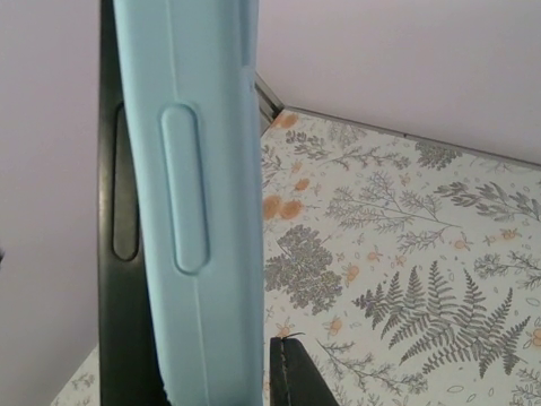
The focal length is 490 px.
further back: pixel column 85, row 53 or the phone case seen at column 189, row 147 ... pixel column 85, row 53
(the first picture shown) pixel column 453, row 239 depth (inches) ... 18
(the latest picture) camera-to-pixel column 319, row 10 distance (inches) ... 19
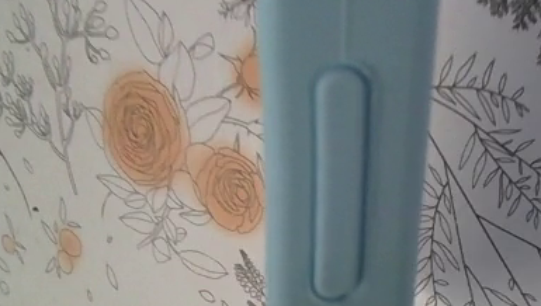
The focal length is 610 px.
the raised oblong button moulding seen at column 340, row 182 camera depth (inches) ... 2
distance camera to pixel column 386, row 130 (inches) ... 2
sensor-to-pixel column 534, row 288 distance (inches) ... 5
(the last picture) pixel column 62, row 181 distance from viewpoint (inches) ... 9
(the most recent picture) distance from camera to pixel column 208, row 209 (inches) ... 8
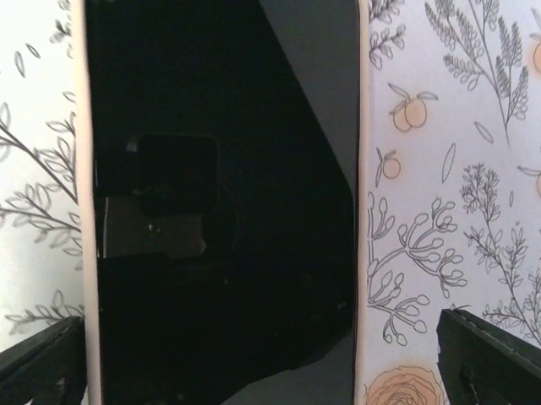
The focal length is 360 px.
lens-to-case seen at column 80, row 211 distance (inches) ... 4
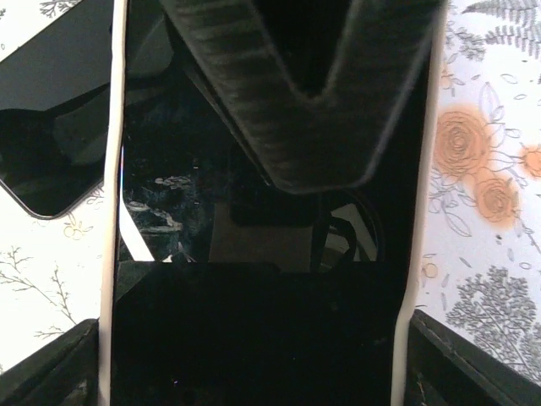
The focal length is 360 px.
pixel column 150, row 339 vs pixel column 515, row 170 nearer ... pixel column 150, row 339
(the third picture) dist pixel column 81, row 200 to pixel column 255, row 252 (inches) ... 2
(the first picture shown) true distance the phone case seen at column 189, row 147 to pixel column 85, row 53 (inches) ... 26
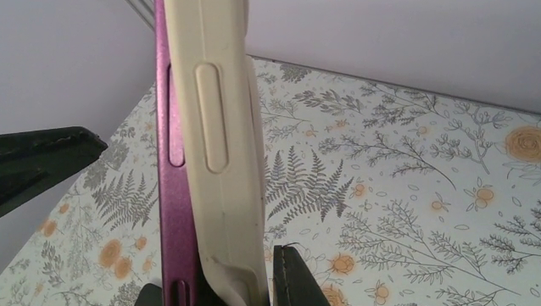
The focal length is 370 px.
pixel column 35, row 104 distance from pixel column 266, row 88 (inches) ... 16
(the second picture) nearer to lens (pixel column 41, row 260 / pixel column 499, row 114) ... pixel column 499, row 114
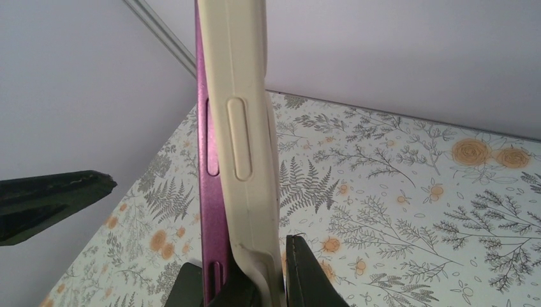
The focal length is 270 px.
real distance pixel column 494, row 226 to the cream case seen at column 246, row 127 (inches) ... 14
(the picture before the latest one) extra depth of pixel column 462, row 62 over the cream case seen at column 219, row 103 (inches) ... 12
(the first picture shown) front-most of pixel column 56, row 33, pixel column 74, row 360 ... pixel column 56, row 33
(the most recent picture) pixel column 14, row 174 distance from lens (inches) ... 21
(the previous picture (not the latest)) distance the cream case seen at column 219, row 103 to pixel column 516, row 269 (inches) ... 13
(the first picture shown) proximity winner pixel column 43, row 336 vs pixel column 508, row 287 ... pixel column 508, row 287
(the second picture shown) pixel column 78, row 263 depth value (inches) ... 10
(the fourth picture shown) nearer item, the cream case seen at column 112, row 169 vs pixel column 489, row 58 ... cream case seen at column 112, row 169
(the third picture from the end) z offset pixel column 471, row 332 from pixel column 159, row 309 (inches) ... 5
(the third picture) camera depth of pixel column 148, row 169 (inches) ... 4
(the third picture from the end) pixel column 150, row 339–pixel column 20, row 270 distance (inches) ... 5
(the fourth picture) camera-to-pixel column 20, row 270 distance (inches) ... 6
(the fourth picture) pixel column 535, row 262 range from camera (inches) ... 9
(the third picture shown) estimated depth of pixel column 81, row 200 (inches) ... 4
